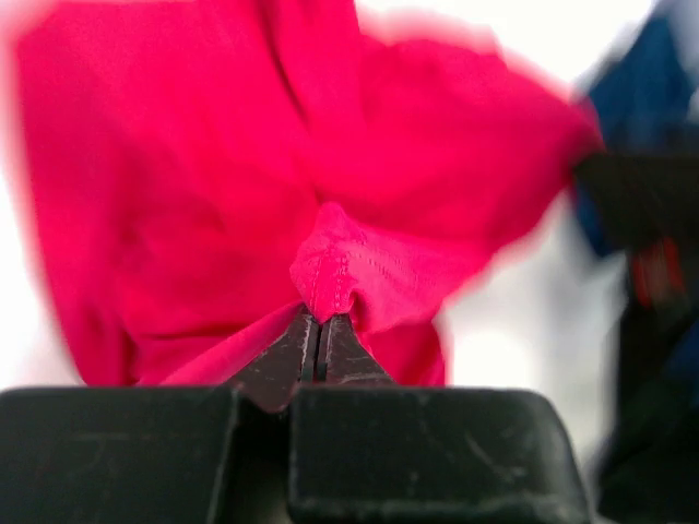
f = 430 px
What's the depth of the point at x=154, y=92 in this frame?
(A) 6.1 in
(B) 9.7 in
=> (B)
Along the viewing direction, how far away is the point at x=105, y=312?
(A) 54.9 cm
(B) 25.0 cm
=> (B)
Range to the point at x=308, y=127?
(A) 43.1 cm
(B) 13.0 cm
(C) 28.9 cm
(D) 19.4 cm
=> (C)
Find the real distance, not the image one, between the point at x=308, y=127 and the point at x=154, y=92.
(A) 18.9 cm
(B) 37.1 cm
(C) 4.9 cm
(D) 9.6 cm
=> (D)
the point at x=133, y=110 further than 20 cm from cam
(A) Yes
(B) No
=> (A)
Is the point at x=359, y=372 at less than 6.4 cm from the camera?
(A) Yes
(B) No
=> (B)
